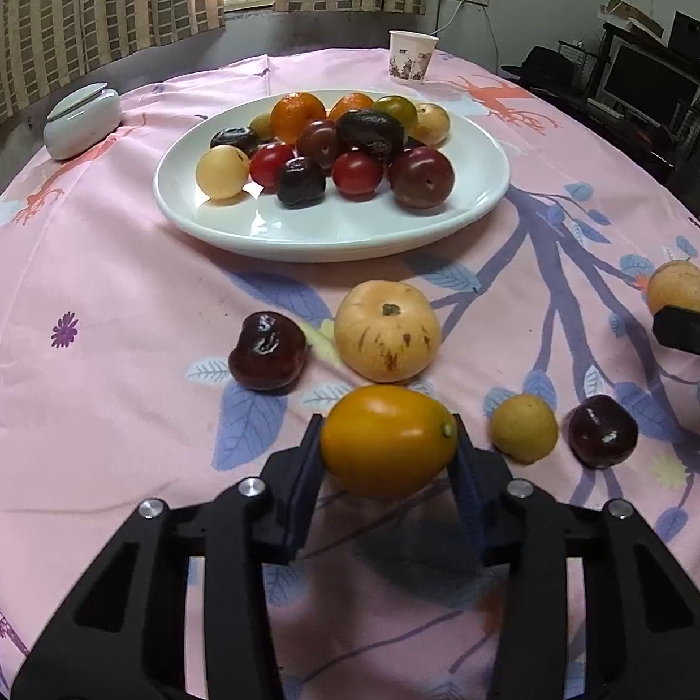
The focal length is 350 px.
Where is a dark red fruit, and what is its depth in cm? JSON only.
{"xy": [268, 352], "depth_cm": 12.7}
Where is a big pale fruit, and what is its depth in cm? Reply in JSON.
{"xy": [389, 331], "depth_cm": 12.6}
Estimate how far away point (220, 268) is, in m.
0.165
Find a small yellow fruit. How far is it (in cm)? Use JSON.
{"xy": [523, 429], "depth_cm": 11.6}
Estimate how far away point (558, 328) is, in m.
0.172
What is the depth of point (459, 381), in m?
0.149
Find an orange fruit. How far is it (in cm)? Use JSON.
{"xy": [389, 448], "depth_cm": 9.4}
